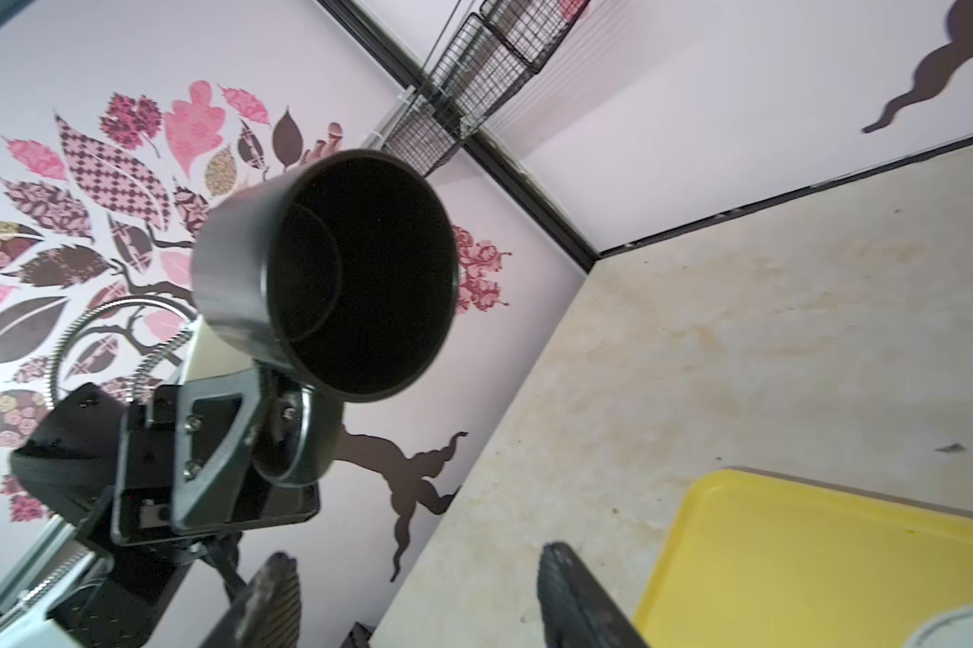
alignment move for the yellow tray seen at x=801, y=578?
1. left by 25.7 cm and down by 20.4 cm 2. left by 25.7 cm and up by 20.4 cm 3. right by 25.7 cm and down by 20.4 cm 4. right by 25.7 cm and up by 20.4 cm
3. right by 25.7 cm and down by 20.4 cm

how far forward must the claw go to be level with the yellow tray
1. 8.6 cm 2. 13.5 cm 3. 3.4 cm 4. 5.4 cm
2. 13.5 cm

